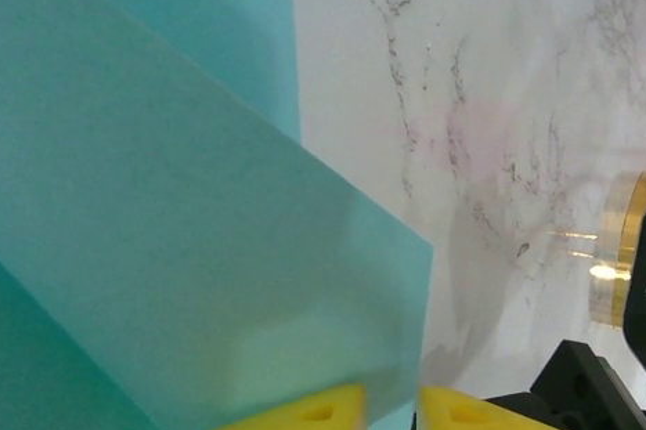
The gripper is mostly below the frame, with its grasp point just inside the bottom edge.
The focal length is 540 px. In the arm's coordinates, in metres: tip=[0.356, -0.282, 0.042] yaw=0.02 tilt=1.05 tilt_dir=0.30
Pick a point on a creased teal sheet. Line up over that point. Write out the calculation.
Creased teal sheet: pixel (230, 281)
Going straight down, the gripper lands at: (262, 367)
Gap right in the image ≈ -0.018 m
Gap up in the image ≈ 0.027 m
Image right, in the arm's axes = (cos(yaw), sin(yaw)) = (cos(0.02), sin(0.02)) = (1.000, 0.020)
Image up, in the arm's axes = (-sin(yaw), cos(yaw)) = (-0.020, 1.000)
Move = gap right × image right + gap up × image up = -0.018 × (1.000, 0.020) + 0.027 × (-0.020, 1.000) = (-0.019, 0.027) m
Target = tip + move = (0.356, -0.282) + (-0.019, 0.027) = (0.337, -0.255) m
Distance to move = √((-0.019)² + 0.027²) = 0.033 m
Already lined up (within 0.02 m)? 0.033 ≥ 0.02, so no
